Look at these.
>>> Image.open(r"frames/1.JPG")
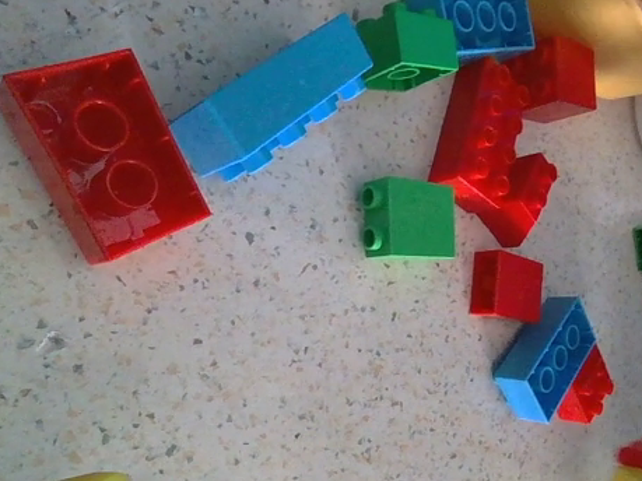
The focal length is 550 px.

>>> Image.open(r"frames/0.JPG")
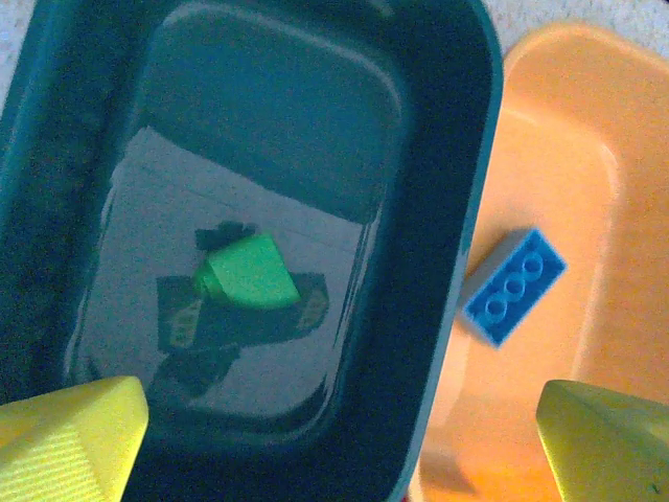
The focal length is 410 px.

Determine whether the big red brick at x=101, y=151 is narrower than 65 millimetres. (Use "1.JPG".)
Yes.
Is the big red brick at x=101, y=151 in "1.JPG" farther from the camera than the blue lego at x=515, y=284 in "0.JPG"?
No.
